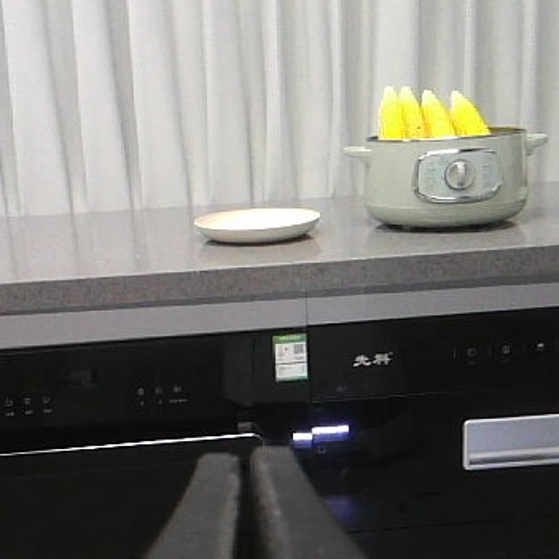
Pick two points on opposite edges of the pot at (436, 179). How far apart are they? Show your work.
Physical size ~ 22.8 cm
Endpoints: (366, 185), (526, 173)
Apparent size = sqrt((526 - 366)**2 + (185 - 173)**2) = 160 px
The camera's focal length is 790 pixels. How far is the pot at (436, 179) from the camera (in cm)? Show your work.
Distance from the camera = focal length * physical size / apparent size = 790 * 22.8 / 160 = 112.6 cm
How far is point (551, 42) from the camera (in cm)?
159.4
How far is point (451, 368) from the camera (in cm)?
108.5
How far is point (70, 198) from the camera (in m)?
1.640
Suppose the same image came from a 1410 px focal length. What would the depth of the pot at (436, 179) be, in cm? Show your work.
Distance from the camera = focal length * physical size / apparent size = 1410 * 22.8 / 160 = 200.9 cm
